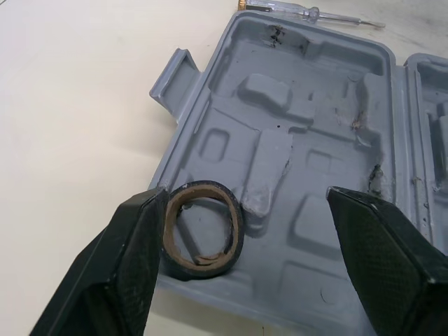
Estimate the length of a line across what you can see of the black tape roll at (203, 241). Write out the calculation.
Actual size ≈ 4.4 cm
Edges: (203, 180), (203, 278)
Size in pixels = 278 - 180 = 98 px
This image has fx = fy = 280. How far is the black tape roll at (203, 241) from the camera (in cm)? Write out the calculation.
Depth = focal length * actual size / size in pixels = 280 * 4.4 / 98 = 12.6 cm
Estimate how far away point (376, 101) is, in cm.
17.3
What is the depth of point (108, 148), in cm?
16.2
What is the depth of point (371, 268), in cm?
7.3
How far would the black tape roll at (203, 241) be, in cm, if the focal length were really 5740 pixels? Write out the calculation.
Depth = focal length * actual size / size in pixels = 5740 * 4.4 / 98 = 257.7 cm
